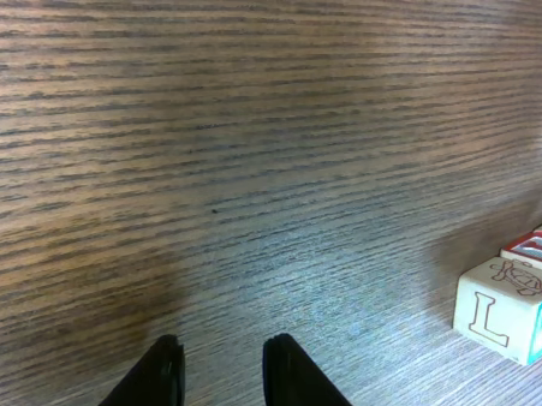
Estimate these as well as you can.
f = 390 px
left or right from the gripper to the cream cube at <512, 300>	Right
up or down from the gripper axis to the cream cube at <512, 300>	Down
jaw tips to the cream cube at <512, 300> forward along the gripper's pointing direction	5.2 cm
